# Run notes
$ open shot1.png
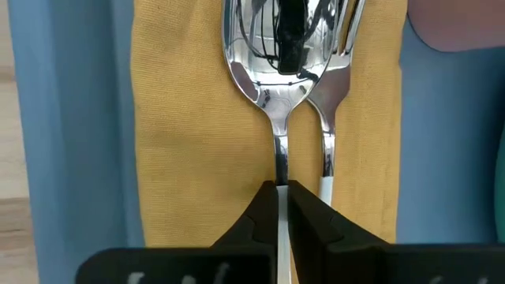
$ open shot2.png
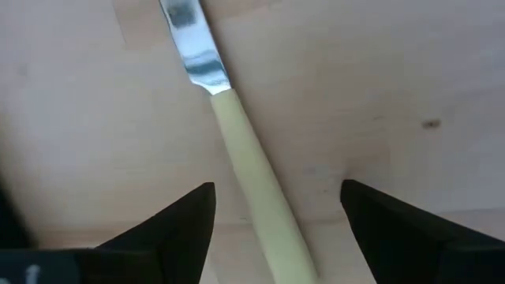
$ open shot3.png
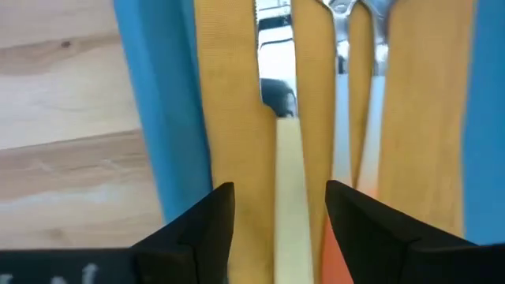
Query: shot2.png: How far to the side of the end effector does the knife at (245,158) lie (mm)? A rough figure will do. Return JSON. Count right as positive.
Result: {"right_mm": -14}
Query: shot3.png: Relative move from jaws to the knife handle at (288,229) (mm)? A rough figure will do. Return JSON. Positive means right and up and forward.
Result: {"right_mm": 6, "up_mm": -22, "forward_mm": 1}
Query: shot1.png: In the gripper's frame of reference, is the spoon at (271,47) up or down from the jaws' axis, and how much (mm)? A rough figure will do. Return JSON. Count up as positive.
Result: {"up_mm": 57}
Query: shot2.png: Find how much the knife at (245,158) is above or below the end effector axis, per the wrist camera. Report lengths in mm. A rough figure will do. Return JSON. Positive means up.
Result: {"up_mm": 14}
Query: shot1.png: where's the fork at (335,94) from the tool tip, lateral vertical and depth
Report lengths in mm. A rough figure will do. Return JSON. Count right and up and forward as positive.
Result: {"right_mm": 24, "up_mm": 39, "forward_mm": 11}
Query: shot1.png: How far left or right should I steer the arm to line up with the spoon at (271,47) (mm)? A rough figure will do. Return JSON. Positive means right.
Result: {"right_mm": -4}
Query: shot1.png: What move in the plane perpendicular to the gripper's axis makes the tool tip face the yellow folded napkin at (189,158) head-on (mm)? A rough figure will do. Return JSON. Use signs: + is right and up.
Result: {"right_mm": -35, "up_mm": 16}
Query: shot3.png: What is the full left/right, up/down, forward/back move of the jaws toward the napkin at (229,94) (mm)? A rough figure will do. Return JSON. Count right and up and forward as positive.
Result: {"right_mm": -21, "up_mm": 37, "forward_mm": 18}
